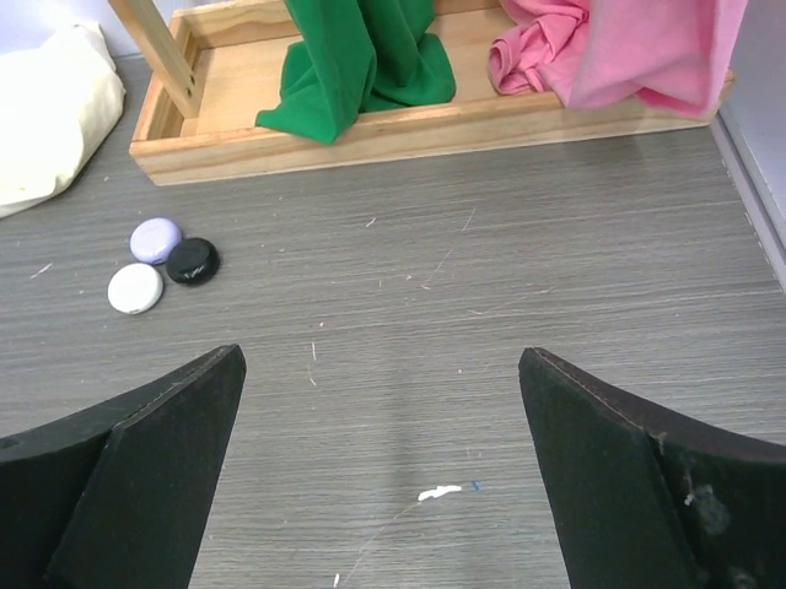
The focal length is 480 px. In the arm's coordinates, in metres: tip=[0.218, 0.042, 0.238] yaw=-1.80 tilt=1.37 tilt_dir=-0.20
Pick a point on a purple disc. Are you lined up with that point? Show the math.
Purple disc: at (156, 236)
Spot straight below the gripper: (428, 475)
Gap right in the image ≈ -0.249 m
Gap up in the image ≈ 0.219 m
Image right, in the arm's axes = (cos(yaw), sin(yaw)) = (cos(-1.80), sin(-1.80)) = (-0.227, -0.974)
Image up, in the arm's axes = (-sin(yaw), cos(yaw)) = (0.974, -0.227)
Move = gap right · image right + gap up · image up = -0.249 · (-0.227, -0.974) + 0.219 · (0.974, -0.227) = (0.270, 0.193) m
Target = tip + move = (0.218, 0.042) + (0.270, 0.193) = (0.488, 0.235) m
Length of the move = √(0.270² + 0.193²) = 0.332 m
Lined up (within 0.02 m)? 0.332 ≥ 0.02, so no
